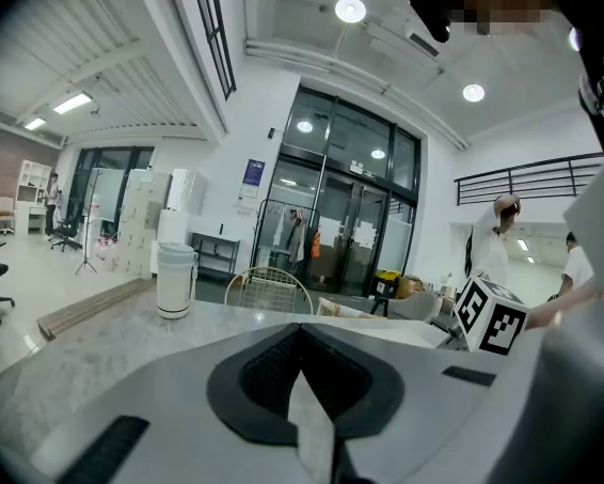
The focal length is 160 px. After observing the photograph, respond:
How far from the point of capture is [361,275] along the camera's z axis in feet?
11.161

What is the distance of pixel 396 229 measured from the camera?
3526 millimetres

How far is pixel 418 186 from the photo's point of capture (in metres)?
3.478

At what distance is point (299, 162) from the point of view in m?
3.031

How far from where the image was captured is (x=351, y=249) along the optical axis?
10.896ft

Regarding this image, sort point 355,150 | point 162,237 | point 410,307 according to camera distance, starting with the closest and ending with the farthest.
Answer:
1. point 410,307
2. point 162,237
3. point 355,150

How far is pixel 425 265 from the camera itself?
10.905ft

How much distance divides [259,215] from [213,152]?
1422 mm

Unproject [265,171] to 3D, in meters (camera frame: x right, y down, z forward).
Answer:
(-0.631, -1.220, 2.623)

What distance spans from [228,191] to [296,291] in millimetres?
2074

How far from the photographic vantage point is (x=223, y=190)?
2.506 m

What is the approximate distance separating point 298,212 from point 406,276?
2.851 m

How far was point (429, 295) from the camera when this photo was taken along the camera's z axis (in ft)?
3.489

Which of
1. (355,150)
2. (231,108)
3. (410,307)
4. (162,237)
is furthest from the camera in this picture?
(355,150)

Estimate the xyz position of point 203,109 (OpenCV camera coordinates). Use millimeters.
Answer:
(-1268, -1731, 1552)

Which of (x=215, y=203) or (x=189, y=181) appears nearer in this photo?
(x=189, y=181)

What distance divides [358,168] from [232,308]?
3506mm

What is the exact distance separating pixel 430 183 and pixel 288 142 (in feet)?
11.425

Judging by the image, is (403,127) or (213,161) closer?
(213,161)

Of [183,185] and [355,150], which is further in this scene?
[355,150]

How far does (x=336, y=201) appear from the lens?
322.1 centimetres

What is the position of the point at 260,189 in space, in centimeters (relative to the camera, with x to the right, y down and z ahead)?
(-69.6, -89.3, 263.0)

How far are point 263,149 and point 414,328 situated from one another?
309.0 centimetres
